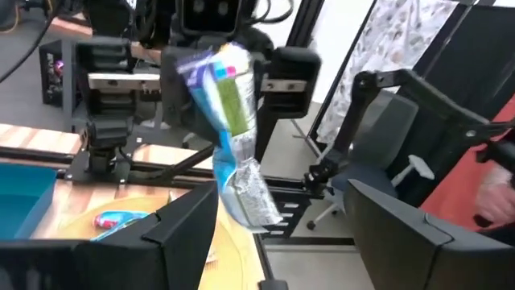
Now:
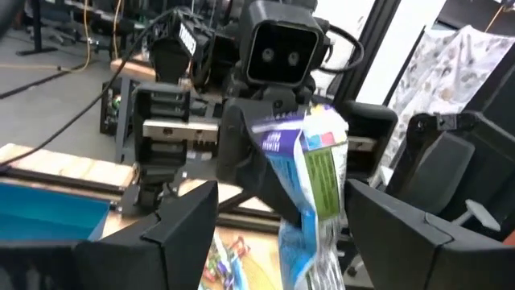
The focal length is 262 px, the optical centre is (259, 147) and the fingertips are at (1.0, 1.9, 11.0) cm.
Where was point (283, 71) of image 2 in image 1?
[217, 21]
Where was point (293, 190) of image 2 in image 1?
[211, 115]
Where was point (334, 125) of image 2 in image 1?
[238, 59]
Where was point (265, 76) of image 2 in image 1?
[200, 26]
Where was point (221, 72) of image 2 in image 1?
[166, 26]
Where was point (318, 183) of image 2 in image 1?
[228, 106]
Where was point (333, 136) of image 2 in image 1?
[238, 67]
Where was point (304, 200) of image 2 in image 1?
[219, 122]
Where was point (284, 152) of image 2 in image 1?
[200, 84]
